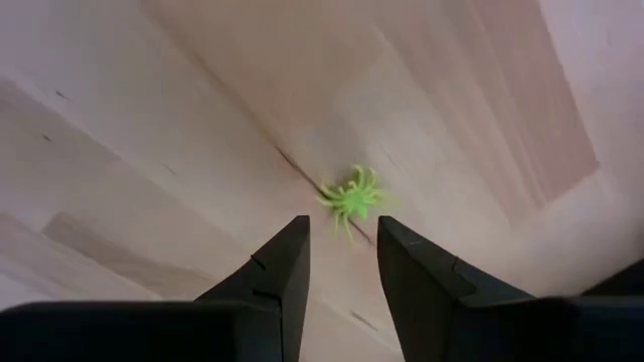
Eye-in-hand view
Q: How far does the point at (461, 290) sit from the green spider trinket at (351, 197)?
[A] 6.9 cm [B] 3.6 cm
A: [A] 6.9 cm
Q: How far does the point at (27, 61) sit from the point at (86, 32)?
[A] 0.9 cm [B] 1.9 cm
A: [B] 1.9 cm
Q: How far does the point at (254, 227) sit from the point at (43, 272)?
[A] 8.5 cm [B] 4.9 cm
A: [A] 8.5 cm
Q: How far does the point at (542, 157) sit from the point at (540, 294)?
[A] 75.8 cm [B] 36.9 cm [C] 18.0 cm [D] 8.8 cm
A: [D] 8.8 cm
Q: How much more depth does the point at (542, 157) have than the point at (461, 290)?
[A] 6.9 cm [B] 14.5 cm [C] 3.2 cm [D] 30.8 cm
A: [A] 6.9 cm
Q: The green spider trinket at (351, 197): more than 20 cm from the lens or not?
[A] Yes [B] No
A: [B] No
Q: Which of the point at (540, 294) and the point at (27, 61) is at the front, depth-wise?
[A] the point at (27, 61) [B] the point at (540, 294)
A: [A] the point at (27, 61)
